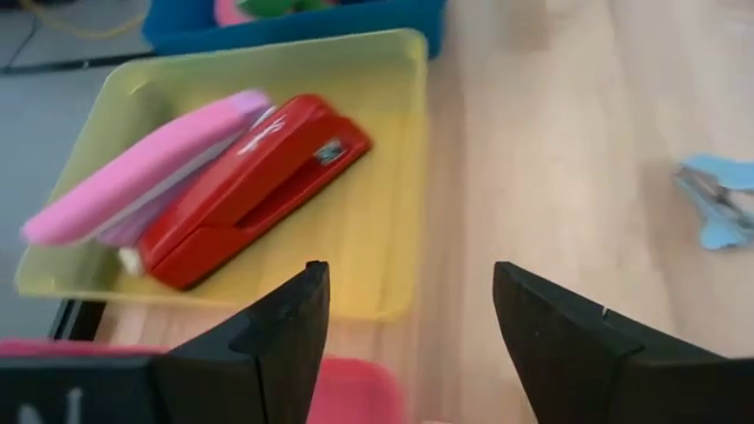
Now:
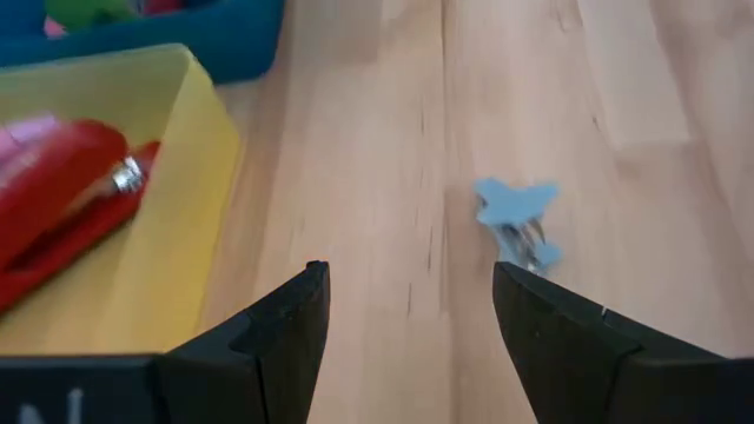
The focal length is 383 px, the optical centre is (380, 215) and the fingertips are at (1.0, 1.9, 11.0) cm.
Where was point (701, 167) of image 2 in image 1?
out of view
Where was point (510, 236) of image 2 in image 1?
[719, 206]
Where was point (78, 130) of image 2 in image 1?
[302, 102]
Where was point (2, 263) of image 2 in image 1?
[237, 218]
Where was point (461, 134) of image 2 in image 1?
[648, 115]
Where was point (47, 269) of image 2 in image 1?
[264, 226]
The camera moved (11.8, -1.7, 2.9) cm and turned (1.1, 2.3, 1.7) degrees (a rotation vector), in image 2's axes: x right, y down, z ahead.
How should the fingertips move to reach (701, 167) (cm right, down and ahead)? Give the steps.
Same point in image 1: out of view, so can't triangulate
Depth ≈ 19.7 cm
Right of the camera ≈ 16.8 cm
Down from the camera ≈ -2.5 cm
Offset = (right, down, depth) − fingertips = (16.8, -2.5, 19.7) − (1.0, 1.9, 11.0) = (15.8, -4.4, 8.7) cm
If I closed now, would that point be between the fingertips? no
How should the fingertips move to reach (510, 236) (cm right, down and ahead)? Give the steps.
Same point in image 1: (719, 206)
Lens distortion: small
Corrected for the turn = (719, 206) rotated by (-1.1, -2.3, -1.7) degrees = (692, 204)
Disparity in x = 692 − 510 = 182 px
Pixels from centre = 692 − 380 = 312 px
Depth = (focal length × move right − pixels from centre × move ahead) ÷ disparity = (383 × 11.8 − 312 × 2.9) ÷ 182 = (4519.4 − 904.8) ÷ 182 = 3614.6 ÷ 182 = 19.9 cm
Right of the camera = (x − centre x) × depth ÷ focal length = (510 − 380) × 19.9 ÷ 383 = 6.8 cm
Down from the camera = (y − centre y) × depth ÷ focal length = (236 − 215) × 19.9 ÷ 383 = 1.1 cm
Offset = (right, down, depth) − fingertips = (6.8, 1.1, 19.9) − (1.0, 1.9, 11.0) = (5.8, -0.8, 8.9) cm
If I closed now, would that point be between the fingertips? no
